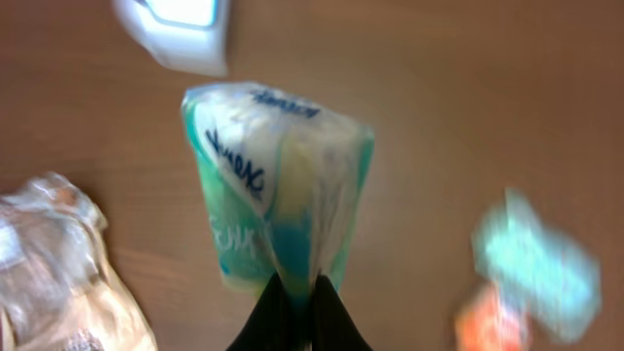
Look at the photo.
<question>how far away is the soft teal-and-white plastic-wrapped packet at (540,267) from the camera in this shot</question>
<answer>35.8 cm</answer>
